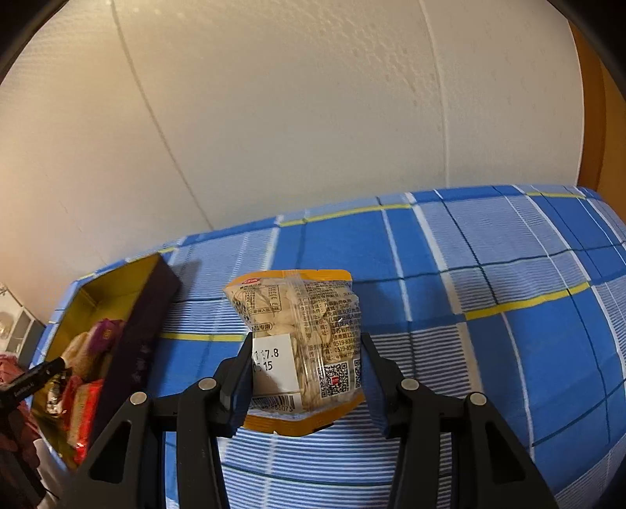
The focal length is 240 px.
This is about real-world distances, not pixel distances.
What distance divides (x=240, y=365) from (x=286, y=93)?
0.301 metres

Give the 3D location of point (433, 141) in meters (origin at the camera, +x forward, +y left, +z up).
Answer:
(0.264, -0.173, 0.180)

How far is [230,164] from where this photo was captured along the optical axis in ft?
1.027

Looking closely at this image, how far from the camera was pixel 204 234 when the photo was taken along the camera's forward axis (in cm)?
35.5

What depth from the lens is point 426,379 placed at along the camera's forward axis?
0.132 metres

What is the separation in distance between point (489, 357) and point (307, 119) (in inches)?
12.47

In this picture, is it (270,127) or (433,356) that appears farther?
(270,127)

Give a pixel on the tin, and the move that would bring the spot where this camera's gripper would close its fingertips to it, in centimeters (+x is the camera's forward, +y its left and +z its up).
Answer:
(136, 314), offset (6.4, 17.2, -0.5)

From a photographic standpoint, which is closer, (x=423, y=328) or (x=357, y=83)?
(x=423, y=328)

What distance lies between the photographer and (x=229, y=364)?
0.282 ft

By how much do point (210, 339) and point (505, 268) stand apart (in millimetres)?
283

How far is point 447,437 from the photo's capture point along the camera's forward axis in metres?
0.099

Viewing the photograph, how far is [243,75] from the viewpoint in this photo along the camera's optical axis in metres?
0.219

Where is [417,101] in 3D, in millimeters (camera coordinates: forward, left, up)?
(228, -140, 219)

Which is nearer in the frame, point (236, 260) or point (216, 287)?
point (216, 287)

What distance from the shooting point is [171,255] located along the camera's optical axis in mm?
340

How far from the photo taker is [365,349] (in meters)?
0.097

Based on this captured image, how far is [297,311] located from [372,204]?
0.717 ft
